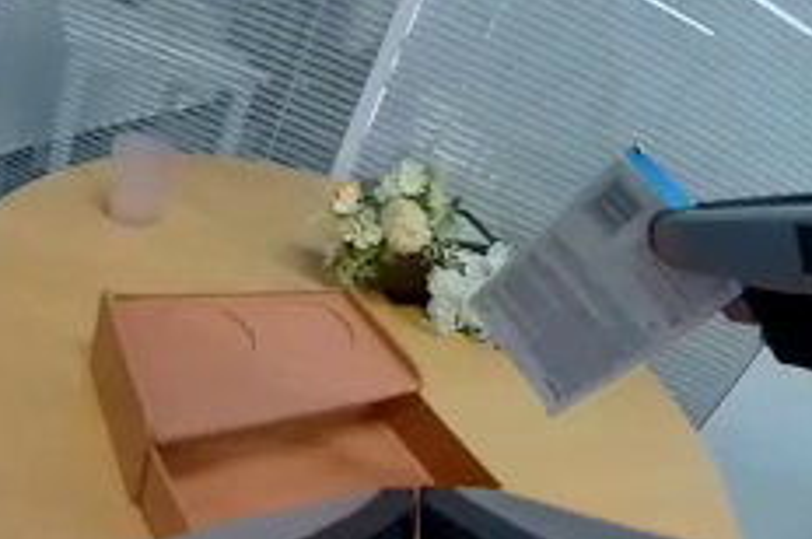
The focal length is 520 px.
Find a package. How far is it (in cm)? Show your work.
Location: (586, 302)
Opposite edges: (553, 222), (654, 347)
Size in the image = √((654 − 553)² + (347 − 222)²) = 161 px
True size ≈ 8.2 cm
Depth = focal length × true size / size in the image = 520 × 8.2 / 161 = 26.5 cm
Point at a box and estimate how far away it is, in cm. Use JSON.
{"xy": [243, 404], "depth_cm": 36.2}
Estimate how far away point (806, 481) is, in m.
1.306
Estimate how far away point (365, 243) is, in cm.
64.2
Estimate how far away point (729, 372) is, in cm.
123.0
